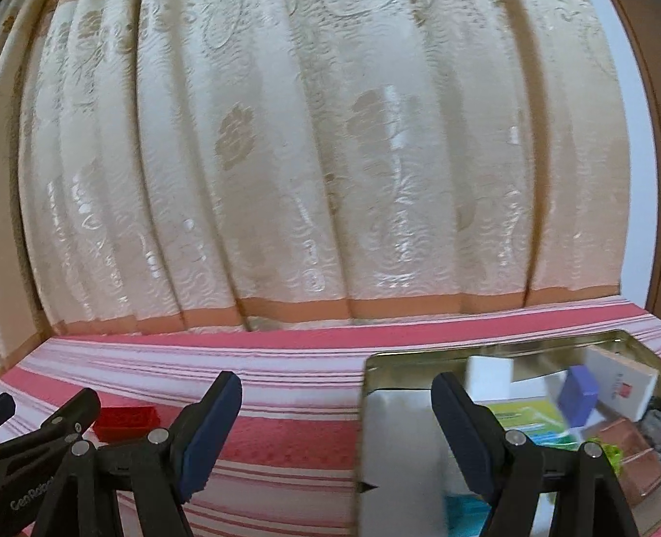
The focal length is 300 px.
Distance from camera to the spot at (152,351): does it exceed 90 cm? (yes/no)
no
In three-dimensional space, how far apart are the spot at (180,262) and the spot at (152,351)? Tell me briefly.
Approximately 13.4 cm.
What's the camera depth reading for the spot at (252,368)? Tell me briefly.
Somewhere near 31.3 cm.
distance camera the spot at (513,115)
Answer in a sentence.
It's roughly 29.7 cm from the lens.
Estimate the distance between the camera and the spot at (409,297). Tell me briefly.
39.4 cm, roughly.
